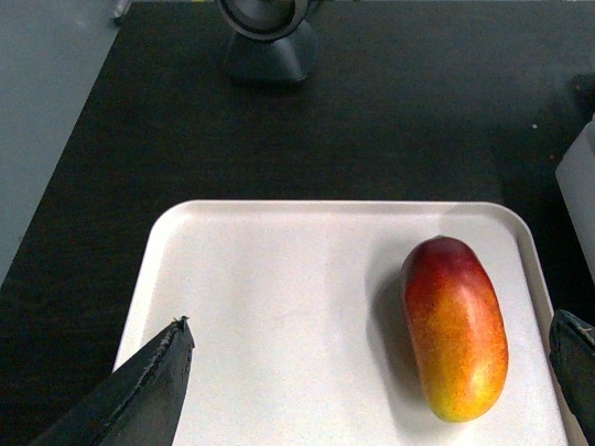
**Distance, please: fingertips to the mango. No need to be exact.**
18 cm

